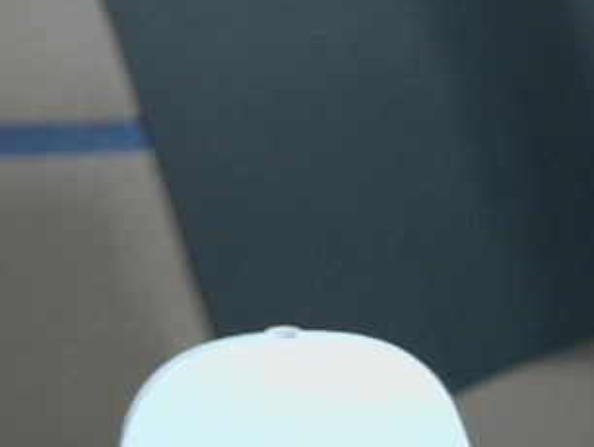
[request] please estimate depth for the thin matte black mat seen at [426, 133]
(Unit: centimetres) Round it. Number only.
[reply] 28
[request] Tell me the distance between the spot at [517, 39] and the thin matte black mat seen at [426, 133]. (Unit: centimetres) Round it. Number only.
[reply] 4
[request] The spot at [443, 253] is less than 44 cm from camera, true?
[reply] Yes.
